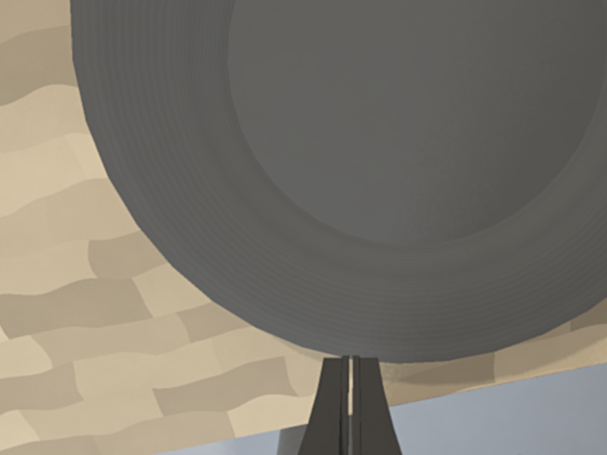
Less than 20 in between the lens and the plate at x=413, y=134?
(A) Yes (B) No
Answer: A
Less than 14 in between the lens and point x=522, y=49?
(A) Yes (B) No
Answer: A
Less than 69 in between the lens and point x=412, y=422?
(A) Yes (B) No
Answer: A
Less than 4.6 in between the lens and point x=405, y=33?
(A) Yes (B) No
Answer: B
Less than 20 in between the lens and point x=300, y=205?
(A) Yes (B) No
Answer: A
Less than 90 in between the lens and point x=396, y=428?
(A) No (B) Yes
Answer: B
